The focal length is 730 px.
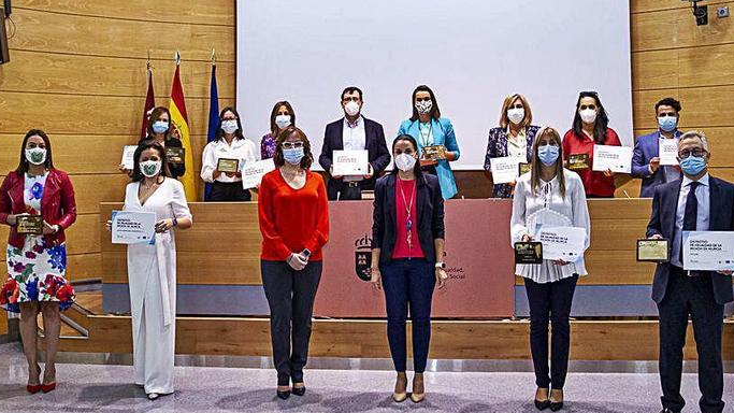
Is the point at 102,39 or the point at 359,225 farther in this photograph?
the point at 102,39

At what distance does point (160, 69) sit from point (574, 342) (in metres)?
4.40

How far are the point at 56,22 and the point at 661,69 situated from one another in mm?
5205

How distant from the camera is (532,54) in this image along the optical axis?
6.33 meters

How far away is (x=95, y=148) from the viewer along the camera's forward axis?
6.51 m

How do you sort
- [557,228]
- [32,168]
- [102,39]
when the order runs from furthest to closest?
[102,39] → [32,168] → [557,228]

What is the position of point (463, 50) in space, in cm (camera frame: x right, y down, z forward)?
(86, -139, 644)

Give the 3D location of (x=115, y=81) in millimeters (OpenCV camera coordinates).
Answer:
(-2243, -1120, 6598)

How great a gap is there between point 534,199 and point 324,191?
3.97ft

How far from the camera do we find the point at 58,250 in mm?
4515

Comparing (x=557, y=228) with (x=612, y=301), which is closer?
(x=557, y=228)

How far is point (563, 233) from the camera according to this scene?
3749 millimetres

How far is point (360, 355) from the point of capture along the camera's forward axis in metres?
4.97

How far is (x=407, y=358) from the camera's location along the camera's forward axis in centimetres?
500

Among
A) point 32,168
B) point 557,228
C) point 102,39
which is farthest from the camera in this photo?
point 102,39

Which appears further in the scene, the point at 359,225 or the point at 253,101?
the point at 253,101

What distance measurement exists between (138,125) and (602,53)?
420 centimetres

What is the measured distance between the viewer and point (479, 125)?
21.1ft

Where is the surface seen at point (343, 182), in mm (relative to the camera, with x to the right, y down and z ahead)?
(-172, -178, 5387)

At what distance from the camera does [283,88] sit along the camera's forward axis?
263 inches

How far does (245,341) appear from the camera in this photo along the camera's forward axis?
5.09m

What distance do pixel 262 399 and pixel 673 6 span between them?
15.5ft

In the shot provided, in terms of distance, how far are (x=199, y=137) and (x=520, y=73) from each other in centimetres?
304
